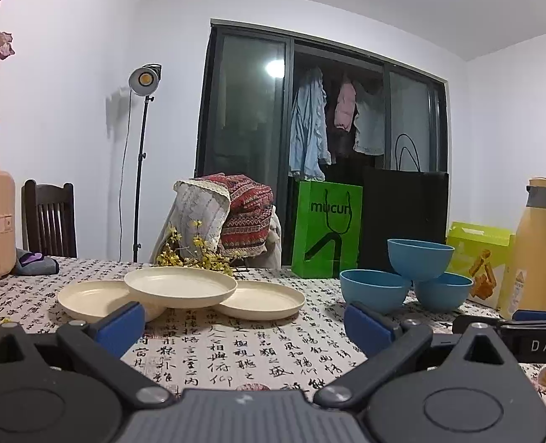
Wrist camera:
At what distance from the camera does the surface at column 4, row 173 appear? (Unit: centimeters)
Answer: I'd say 48.0 cm.
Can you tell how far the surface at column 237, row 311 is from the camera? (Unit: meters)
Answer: That's 0.494 m.
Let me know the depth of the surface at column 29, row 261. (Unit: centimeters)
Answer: Roughly 60.0 cm.
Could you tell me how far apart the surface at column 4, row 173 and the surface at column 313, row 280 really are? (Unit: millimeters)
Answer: That's roughly 817 mm.
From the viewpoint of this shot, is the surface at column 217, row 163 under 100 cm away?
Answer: No.
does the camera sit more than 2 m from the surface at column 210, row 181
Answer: No.
